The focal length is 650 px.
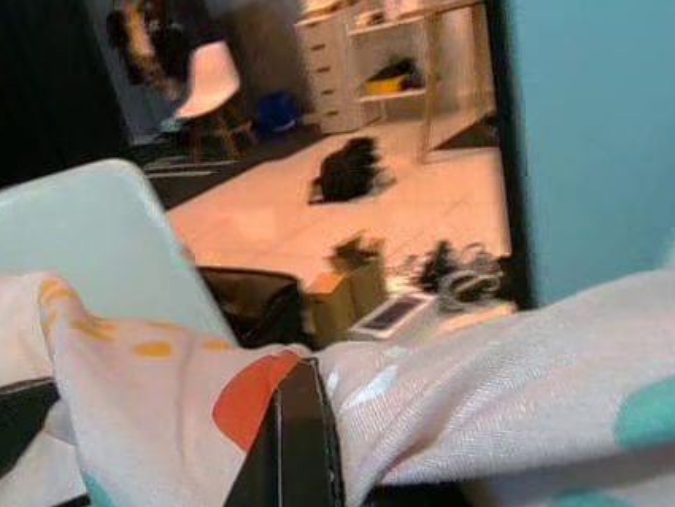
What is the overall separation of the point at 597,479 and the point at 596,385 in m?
0.012

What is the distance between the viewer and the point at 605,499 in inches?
2.81

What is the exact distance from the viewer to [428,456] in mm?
74

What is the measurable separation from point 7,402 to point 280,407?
99mm

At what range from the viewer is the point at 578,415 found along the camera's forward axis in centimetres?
6.6

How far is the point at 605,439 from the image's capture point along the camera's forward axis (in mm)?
64

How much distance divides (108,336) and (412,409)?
0.280ft

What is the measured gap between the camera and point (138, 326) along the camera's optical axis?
146mm

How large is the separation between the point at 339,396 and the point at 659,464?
39mm

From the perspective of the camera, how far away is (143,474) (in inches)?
3.84

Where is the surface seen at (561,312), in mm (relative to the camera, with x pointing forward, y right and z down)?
(79, 26, 7)

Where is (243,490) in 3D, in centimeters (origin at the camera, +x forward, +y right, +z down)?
(7.5, -1.1, 2.8)

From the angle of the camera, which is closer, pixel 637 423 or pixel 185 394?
pixel 637 423

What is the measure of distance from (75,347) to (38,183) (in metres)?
0.738

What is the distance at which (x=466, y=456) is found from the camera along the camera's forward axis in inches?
2.83

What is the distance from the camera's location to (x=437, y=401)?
76mm

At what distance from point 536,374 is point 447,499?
0.057ft

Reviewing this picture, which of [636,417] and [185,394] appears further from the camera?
[185,394]

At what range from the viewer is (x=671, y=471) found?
67mm

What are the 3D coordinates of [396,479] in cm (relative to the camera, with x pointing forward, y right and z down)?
(7.4, 0.7, 2.6)
